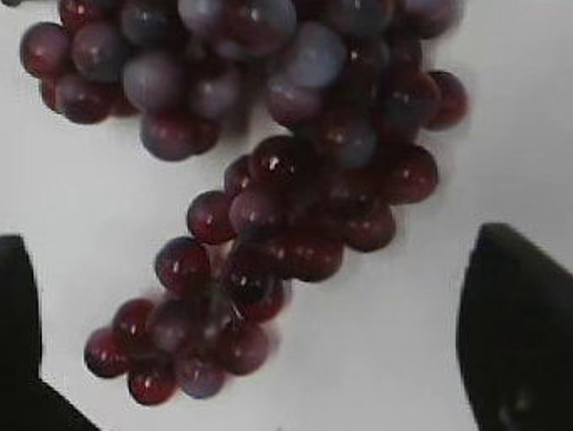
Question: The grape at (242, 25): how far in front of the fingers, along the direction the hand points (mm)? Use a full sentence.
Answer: The gripper's remaining advance to be level with the grape at (242, 25) is 109 mm.

